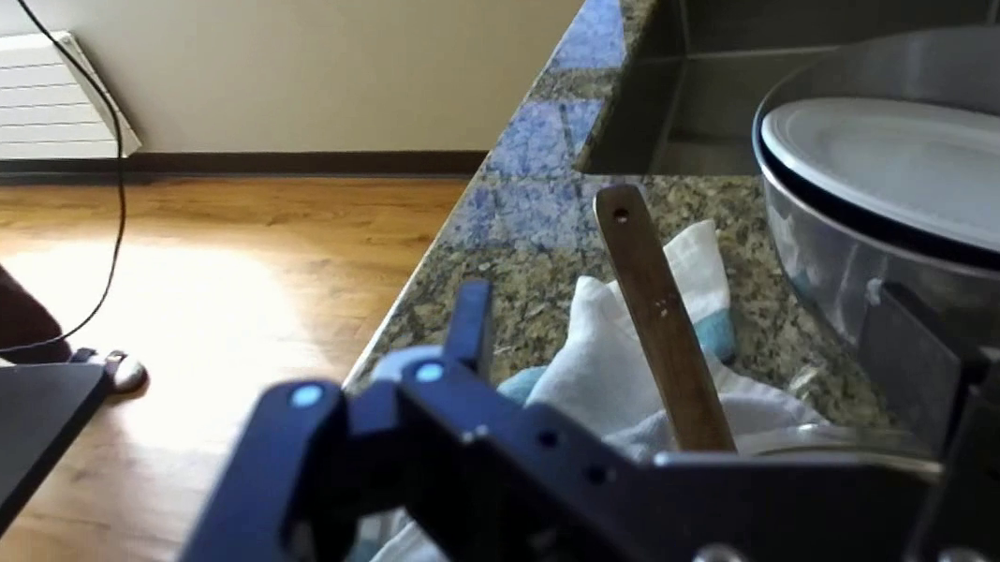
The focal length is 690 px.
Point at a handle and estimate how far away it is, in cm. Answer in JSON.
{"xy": [622, 214], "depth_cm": 31.1}
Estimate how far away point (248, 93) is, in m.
2.438
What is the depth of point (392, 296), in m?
1.964
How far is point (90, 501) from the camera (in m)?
1.589
